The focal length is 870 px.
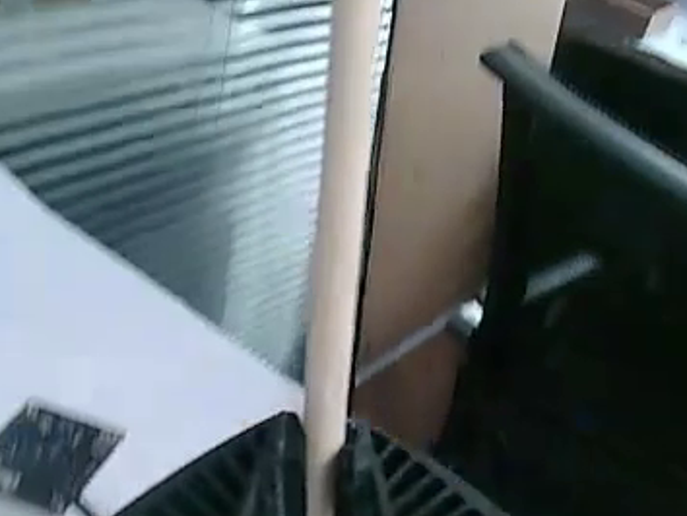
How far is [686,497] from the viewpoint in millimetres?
704

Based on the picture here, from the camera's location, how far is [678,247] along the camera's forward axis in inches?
22.37

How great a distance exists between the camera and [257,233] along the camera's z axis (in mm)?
1200

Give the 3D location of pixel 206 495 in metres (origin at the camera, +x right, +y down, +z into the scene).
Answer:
(-0.018, 0.031, 0.113)

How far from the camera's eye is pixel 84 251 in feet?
2.207

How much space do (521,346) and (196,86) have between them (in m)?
0.486

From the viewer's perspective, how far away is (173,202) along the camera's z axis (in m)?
1.056

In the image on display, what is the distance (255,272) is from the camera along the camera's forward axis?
1.232 meters

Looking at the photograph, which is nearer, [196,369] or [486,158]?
[196,369]

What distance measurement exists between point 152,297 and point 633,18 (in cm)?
125.4

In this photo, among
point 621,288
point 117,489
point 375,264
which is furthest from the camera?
point 375,264

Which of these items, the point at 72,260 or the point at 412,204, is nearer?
the point at 72,260

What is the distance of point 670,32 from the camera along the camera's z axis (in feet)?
5.513

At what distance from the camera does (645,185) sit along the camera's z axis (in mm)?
543

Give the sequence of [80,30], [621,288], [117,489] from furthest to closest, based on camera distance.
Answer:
[80,30] → [621,288] → [117,489]

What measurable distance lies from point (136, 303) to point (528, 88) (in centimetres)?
31.6

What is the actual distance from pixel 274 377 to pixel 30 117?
0.421m

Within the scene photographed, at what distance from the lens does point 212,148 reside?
106.9cm

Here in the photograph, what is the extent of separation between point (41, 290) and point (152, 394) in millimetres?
129

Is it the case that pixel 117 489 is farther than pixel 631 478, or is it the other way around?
pixel 631 478

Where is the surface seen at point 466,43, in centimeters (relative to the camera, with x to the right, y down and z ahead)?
(17.8, -30.8, 127.3)

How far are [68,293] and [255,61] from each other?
20.32 inches

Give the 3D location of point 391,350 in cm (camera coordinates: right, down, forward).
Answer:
(7.8, 15.1, 141.9)
